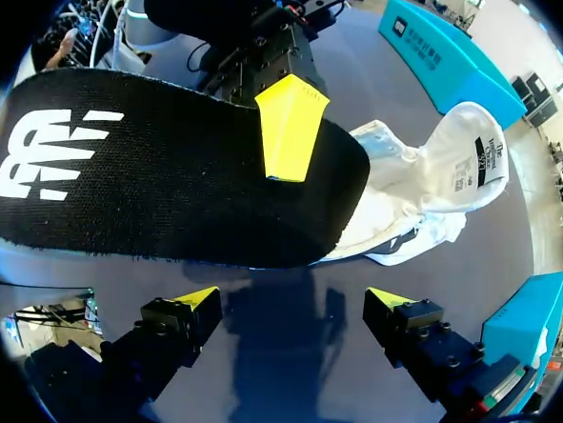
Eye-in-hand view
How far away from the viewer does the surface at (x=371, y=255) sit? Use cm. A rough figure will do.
About 20 cm from the camera.
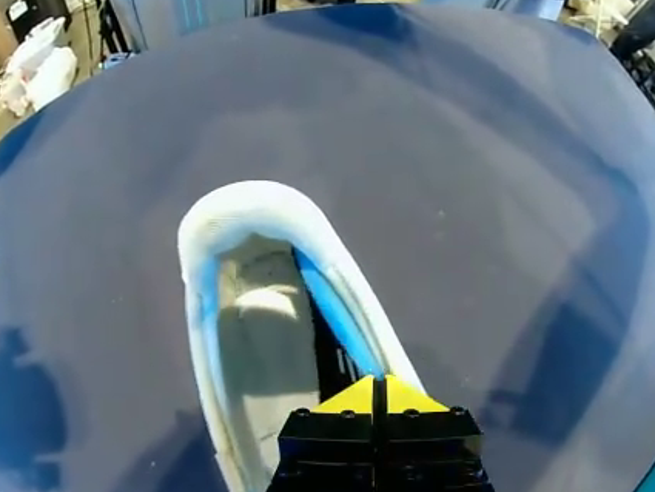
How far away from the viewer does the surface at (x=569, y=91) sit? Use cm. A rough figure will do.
About 31 cm from the camera.
